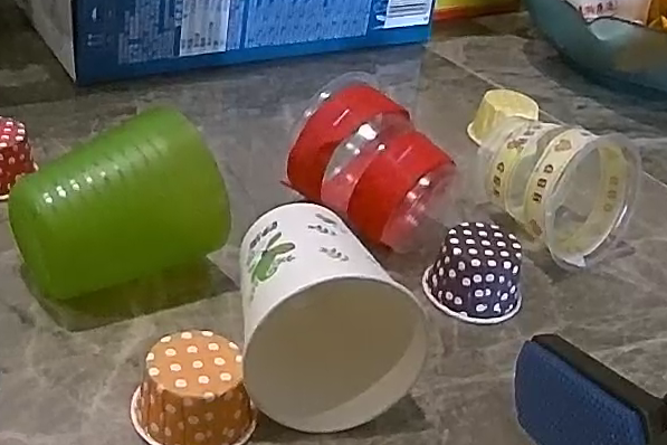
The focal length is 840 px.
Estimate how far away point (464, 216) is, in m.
0.45
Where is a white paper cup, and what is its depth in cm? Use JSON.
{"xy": [329, 322], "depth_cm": 28.7}
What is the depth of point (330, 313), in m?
0.29
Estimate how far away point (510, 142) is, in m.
0.43
